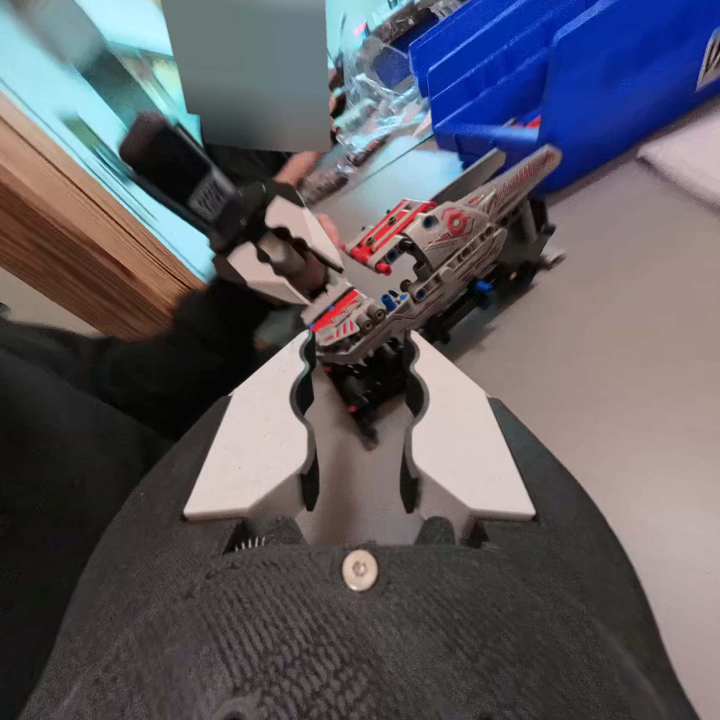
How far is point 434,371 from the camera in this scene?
0.104 meters

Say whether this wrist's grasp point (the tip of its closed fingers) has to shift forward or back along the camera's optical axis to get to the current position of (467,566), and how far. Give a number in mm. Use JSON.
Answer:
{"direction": "back", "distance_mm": 103}

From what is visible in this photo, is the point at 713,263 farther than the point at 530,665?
Yes

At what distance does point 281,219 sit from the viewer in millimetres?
237

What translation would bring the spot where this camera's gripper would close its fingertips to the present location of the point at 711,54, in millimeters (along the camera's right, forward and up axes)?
(250, 62, 203)

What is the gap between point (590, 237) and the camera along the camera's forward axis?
0.693ft

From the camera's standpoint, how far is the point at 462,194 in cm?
18.0

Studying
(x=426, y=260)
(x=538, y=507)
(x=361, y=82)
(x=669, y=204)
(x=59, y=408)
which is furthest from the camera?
(x=361, y=82)

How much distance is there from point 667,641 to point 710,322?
0.136 meters

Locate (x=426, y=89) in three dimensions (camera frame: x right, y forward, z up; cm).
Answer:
(13.4, 61.0, 54.6)

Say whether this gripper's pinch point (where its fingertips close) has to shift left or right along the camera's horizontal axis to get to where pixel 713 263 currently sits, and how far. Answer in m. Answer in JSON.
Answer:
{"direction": "right", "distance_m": 0.186}

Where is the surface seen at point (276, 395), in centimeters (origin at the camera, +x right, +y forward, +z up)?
(-2.6, 9.2, -1.1)

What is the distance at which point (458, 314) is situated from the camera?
184 mm

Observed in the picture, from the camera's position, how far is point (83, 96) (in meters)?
3.540

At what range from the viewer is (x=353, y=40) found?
1.904 ft

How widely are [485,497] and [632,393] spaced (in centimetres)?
12.7

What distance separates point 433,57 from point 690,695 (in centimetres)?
83.6

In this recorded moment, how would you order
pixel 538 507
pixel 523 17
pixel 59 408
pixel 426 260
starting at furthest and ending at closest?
pixel 523 17 → pixel 59 408 → pixel 426 260 → pixel 538 507

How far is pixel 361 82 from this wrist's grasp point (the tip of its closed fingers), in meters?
0.714

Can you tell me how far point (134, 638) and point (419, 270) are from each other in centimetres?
15.5

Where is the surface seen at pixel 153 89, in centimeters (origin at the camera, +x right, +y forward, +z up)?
(-276.8, 404.4, 362.2)

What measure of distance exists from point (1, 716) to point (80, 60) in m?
5.897

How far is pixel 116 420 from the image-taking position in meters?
0.266

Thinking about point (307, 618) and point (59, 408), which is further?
point (59, 408)

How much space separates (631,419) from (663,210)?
15.5 centimetres

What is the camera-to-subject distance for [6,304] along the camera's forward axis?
212.2 cm

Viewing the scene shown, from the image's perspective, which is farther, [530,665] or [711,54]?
[711,54]
